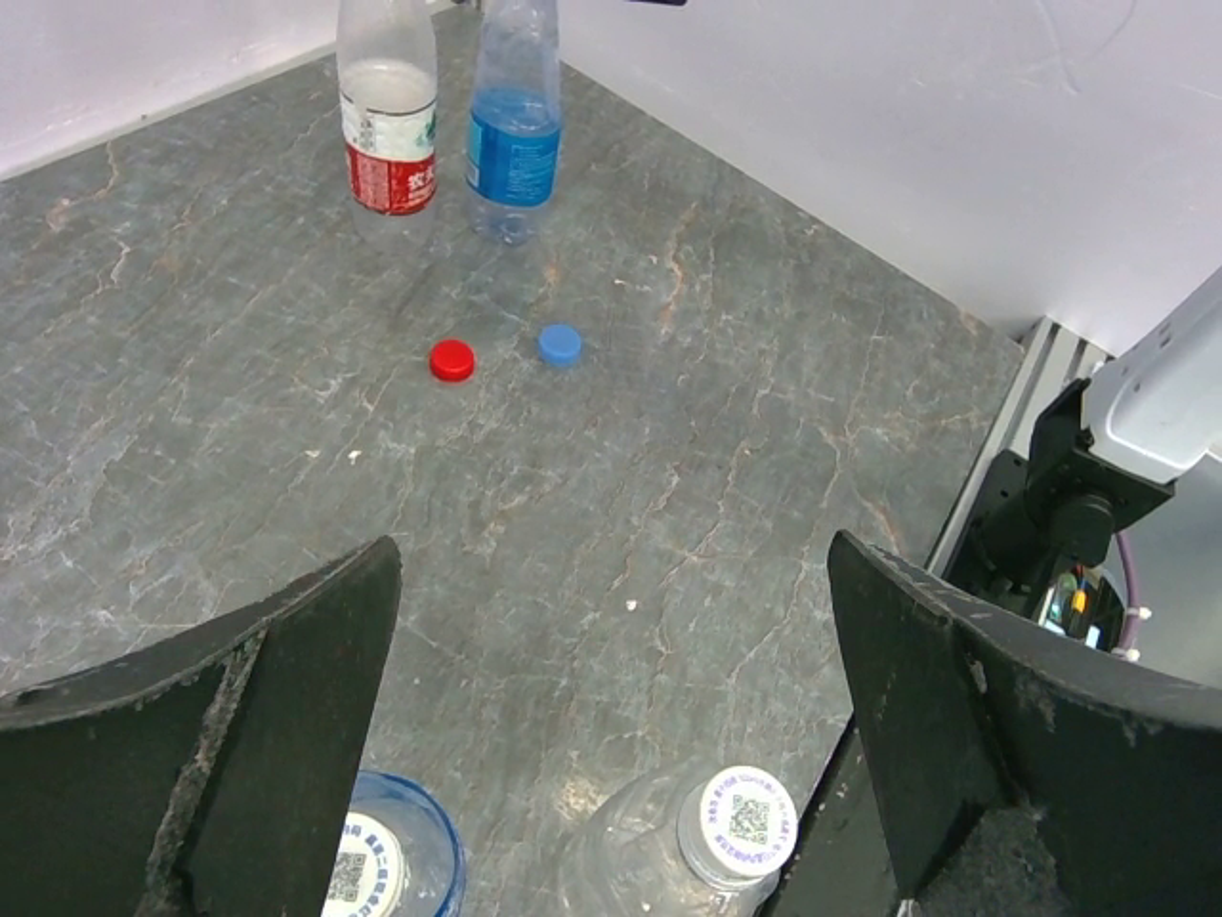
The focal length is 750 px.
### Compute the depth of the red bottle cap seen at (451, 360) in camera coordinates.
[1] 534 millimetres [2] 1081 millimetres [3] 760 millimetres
1

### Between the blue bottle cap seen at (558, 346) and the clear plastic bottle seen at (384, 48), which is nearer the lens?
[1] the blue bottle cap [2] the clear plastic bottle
2

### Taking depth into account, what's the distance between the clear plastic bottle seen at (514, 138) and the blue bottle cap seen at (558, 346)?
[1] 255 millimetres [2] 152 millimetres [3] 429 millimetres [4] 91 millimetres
2

